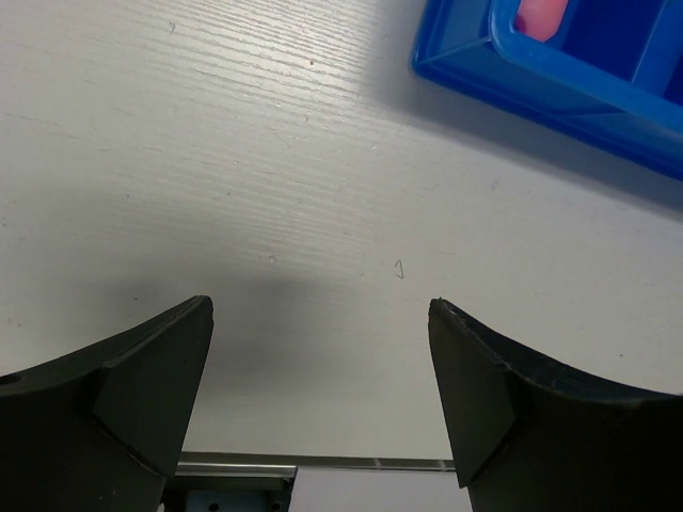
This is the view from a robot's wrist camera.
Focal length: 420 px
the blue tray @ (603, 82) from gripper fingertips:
6in
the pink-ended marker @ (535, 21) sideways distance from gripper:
4in to the right
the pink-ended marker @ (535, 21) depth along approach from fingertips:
5in
